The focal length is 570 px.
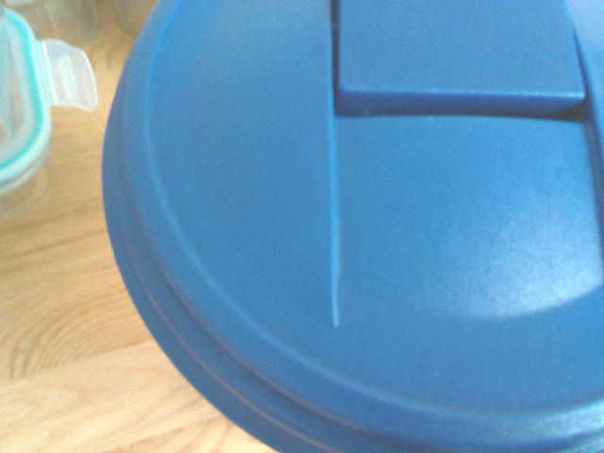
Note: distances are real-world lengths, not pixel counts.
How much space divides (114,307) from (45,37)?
0.221 meters

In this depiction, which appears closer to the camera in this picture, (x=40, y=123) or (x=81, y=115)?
(x=40, y=123)

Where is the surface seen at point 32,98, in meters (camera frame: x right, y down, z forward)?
(-0.153, -0.074, 0.328)

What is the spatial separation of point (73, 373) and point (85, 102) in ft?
0.522

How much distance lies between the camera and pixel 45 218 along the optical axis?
0.361m

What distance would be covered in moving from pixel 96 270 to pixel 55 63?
12.8 centimetres

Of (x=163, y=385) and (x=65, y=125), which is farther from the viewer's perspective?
(x=65, y=125)

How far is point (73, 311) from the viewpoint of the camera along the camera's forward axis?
33.5cm

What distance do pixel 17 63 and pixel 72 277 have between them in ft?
0.422

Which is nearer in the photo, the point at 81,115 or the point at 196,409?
the point at 196,409

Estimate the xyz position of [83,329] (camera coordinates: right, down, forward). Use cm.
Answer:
(-12.5, 5.9, 33.1)

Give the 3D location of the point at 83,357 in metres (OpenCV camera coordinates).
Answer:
(-0.123, 0.073, 0.324)

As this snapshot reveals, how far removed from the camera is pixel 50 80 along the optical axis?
0.343m

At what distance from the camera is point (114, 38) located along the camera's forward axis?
0.435m

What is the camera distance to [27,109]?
0.324m

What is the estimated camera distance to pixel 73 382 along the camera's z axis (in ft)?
1.040

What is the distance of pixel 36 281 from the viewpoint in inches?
13.42

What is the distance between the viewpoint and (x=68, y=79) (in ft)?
1.147

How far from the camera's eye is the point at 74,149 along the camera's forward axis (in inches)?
15.23

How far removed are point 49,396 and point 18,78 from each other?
0.180 m

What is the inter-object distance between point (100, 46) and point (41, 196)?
13.3cm
